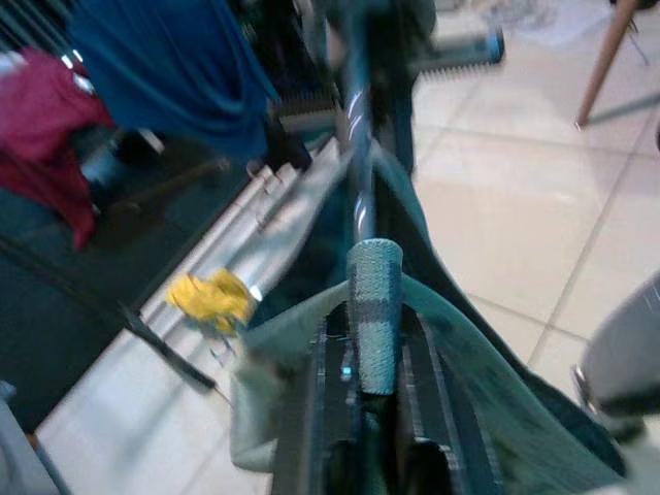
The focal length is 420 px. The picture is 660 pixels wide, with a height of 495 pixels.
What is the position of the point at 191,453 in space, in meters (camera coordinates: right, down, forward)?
(-0.314, 0.454, 0.906)

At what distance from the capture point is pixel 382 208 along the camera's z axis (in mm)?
127

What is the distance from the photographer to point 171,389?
102.1 centimetres

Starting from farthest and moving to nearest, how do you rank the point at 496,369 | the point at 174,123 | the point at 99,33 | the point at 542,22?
the point at 542,22 → the point at 174,123 → the point at 99,33 → the point at 496,369

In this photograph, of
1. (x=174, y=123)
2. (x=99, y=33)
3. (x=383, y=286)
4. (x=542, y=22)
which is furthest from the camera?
(x=542, y=22)

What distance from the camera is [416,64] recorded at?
190mm

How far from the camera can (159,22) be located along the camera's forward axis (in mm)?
836

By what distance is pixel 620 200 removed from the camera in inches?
36.24

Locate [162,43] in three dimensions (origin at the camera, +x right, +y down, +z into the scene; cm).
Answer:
(-35.9, -42.1, 86.3)

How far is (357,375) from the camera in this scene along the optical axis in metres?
0.078

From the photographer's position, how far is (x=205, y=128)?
1030 millimetres

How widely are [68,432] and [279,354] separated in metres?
1.217

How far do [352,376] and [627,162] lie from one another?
1.138 meters

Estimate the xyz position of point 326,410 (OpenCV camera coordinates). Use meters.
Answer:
(-0.001, 0.028, 0.069)

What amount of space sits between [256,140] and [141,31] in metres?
0.351

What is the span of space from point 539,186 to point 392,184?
1.011 metres

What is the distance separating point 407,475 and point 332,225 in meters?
0.081

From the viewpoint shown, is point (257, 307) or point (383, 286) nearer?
point (383, 286)

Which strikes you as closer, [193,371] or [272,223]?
[193,371]

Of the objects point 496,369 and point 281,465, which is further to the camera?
point 496,369

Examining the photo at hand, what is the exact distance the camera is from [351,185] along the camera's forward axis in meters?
0.131

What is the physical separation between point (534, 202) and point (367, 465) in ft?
3.409

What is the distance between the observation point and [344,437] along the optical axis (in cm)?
6.5
